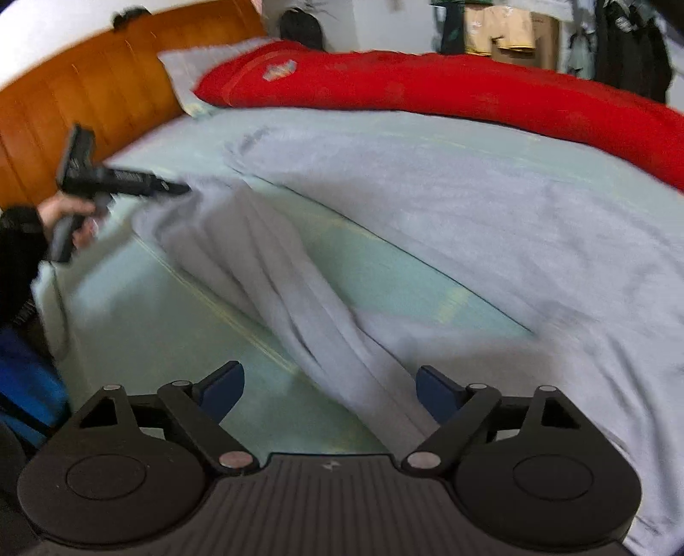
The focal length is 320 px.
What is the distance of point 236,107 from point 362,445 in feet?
3.59

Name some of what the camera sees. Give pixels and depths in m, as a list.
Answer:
- bunched-up trouser leg [278, 274]: 0.276 m

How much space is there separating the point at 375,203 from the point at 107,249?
0.40 m

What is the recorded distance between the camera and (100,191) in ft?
0.93

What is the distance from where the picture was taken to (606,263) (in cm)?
22.0

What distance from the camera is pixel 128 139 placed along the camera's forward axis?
3.175 ft

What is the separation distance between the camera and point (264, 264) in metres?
0.29

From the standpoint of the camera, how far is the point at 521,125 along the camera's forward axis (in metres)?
0.48

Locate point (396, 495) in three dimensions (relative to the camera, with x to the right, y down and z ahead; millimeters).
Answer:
(11, 36, 48)

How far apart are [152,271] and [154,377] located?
6.03 inches

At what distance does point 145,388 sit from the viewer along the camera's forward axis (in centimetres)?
22.2

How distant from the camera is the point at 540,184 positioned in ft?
1.09

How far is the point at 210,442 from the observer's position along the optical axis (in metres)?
0.06

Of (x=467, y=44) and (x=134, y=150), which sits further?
(x=467, y=44)

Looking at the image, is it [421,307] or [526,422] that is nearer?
[526,422]

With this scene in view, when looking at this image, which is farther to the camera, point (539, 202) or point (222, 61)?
point (222, 61)

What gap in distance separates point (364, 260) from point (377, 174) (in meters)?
0.17

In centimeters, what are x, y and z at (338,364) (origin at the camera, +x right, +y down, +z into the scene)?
(0.2, 4.7, 21.1)
